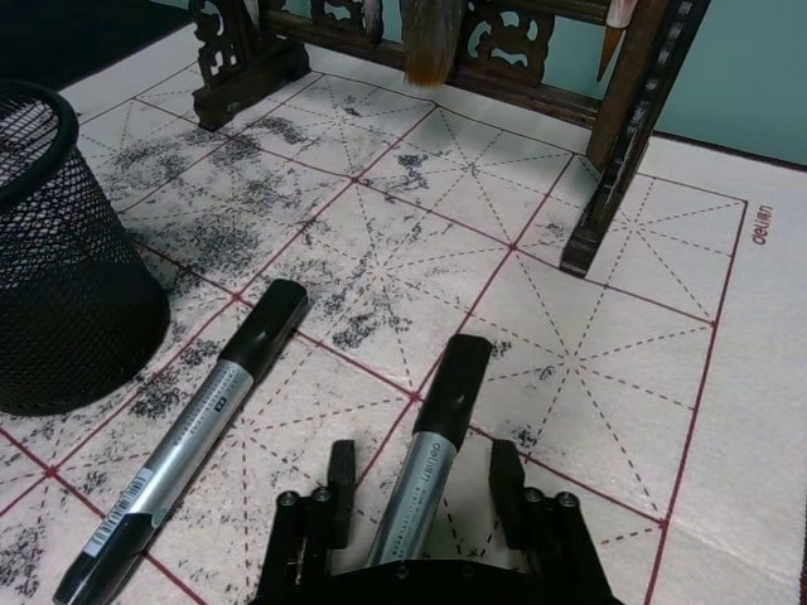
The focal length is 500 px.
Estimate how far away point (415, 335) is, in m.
0.22
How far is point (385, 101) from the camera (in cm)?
34.7
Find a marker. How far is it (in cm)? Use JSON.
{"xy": [102, 567], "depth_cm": 15.2}
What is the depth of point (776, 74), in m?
0.28
